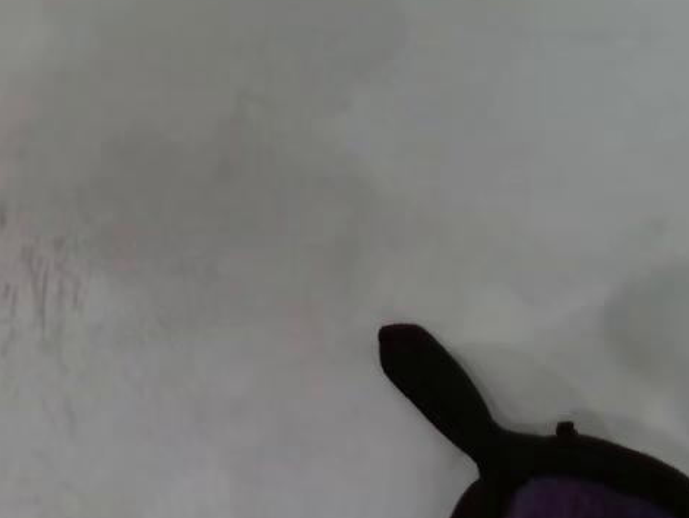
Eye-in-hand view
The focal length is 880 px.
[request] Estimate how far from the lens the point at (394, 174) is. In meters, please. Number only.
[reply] 0.266
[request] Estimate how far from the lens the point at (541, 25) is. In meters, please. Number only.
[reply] 0.281
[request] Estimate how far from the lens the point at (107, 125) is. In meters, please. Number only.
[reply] 0.273
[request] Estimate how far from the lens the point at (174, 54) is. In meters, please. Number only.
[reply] 0.280
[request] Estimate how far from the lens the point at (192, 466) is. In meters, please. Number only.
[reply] 0.244
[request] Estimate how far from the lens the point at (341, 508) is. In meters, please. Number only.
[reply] 0.240
